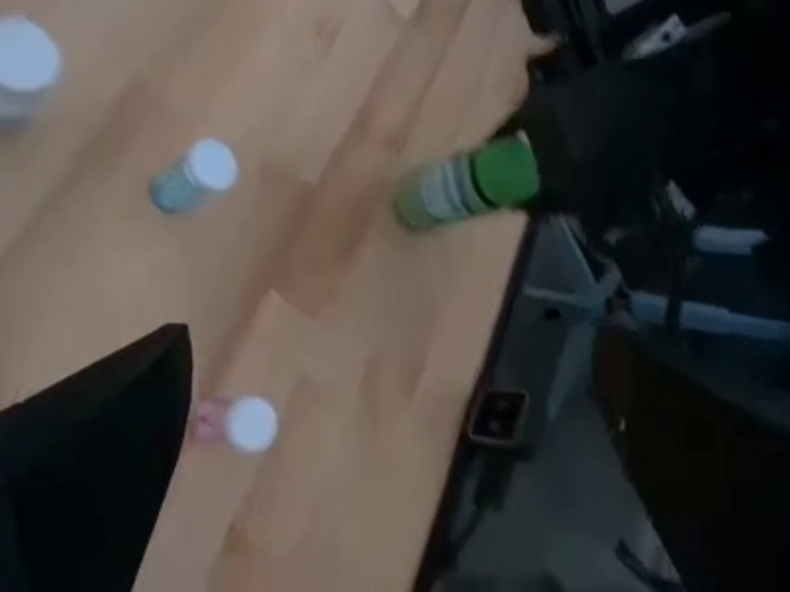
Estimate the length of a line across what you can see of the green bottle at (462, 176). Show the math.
Actual size: about 4.2 cm
Opposite edges: (457, 155), (474, 216)
Size in the image = sqrt((474 - 457)^2 + (216 - 155)^2) = 63 px
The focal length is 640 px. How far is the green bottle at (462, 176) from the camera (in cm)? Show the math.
Depth = focal length * actual size / size in the image = 640 * 4.2 / 63 = 42.7 cm
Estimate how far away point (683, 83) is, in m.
0.30
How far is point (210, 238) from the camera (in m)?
0.39
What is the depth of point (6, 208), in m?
0.32
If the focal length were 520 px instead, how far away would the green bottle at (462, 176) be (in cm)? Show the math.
Depth = focal length * actual size / size in the image = 520 * 4.2 / 63 = 34.7 cm
